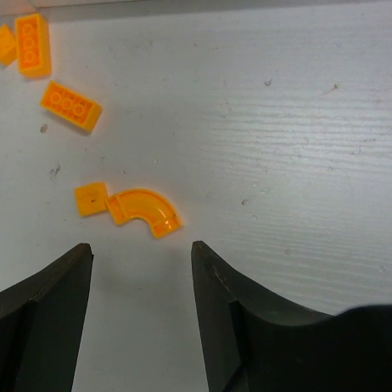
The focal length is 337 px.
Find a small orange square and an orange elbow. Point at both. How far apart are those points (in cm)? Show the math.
Small orange square: at (90, 199), depth ≈ 19.0 cm
Orange elbow: at (144, 211), depth ≈ 18.4 cm
Offset in the image plane ≈ 3.1 cm
Depth offset = 19.0 − 18.4 = 0.6 cm
Distance = √(offset in the image plane² + depth offset²) = √(3.1² + 0.6²) = 3.2 cm
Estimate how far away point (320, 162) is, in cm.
16.7
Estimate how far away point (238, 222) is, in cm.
17.5
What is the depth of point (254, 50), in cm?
17.4
